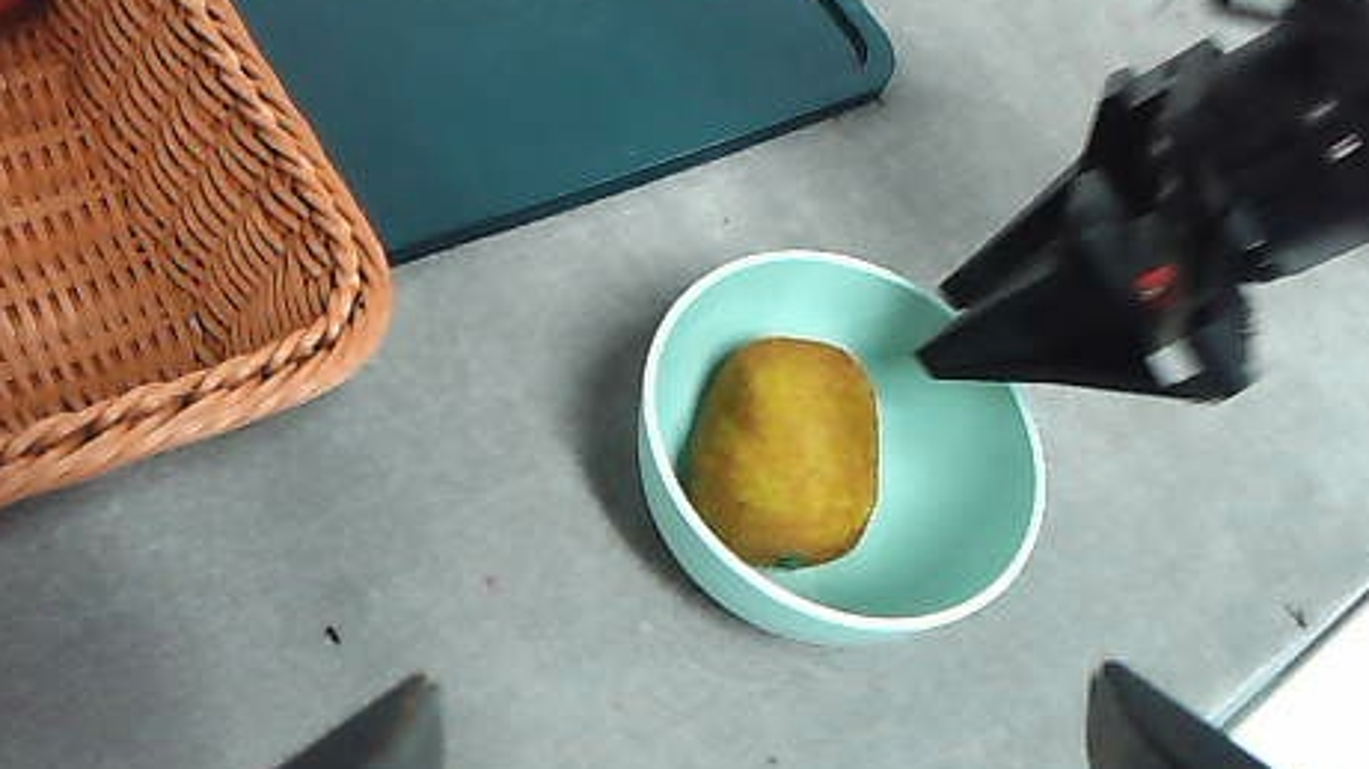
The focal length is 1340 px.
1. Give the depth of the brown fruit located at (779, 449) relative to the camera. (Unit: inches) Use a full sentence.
The estimated depth of the brown fruit located at (779, 449) from the camera is 14.7 inches.
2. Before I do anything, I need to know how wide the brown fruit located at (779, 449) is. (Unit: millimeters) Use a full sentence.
A grasp on the brown fruit located at (779, 449) requires a jaw opening of about 55 millimeters.
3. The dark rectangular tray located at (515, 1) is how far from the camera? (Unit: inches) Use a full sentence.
Relative to the camera, the dark rectangular tray located at (515, 1) sits at a depth of 19.1 inches.
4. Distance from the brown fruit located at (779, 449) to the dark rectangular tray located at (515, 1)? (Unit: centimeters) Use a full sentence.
The vector from the dark rectangular tray located at (515, 1) to the brown fruit located at (779, 449) has a length of 21.5 centimeters.
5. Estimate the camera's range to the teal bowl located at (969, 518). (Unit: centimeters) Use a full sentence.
From the viewpoint of this photo, the teal bowl located at (969, 518) is 40.1 centimeters away.
